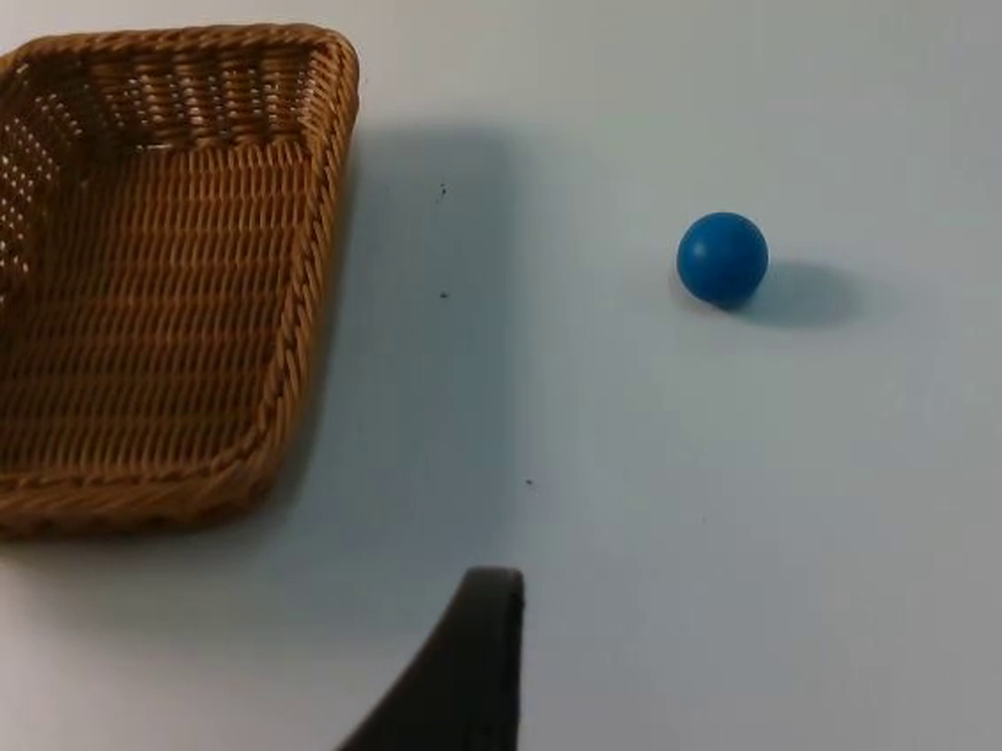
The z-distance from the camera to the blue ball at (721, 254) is 19.5 in.
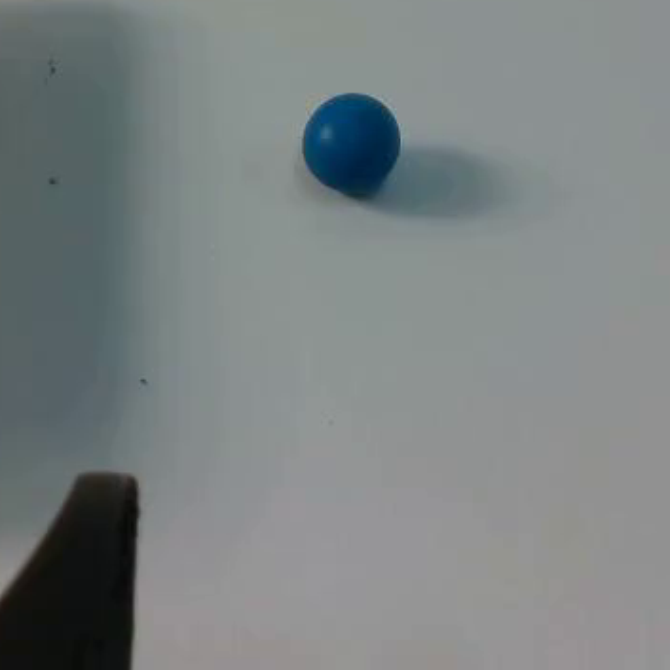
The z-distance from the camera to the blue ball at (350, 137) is 19.5 in.
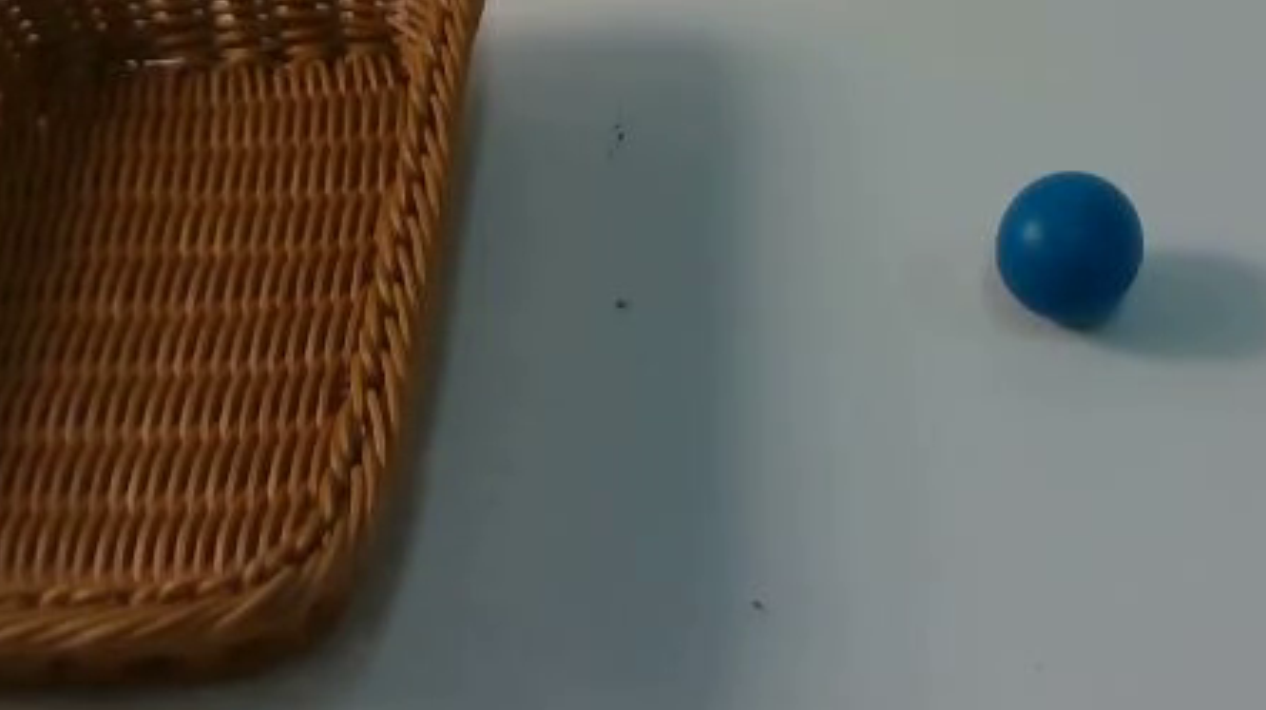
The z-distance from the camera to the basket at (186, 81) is 23.4 in.
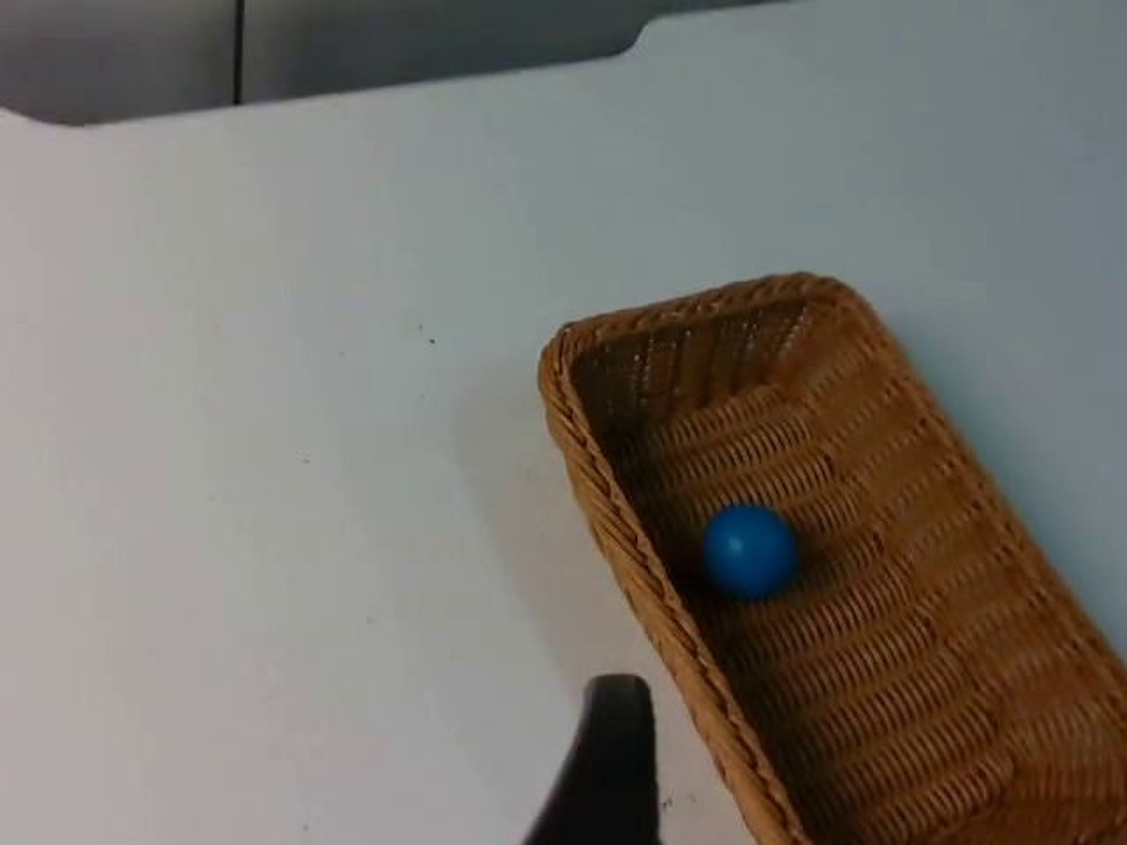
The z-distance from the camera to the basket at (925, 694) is 20.2 in.
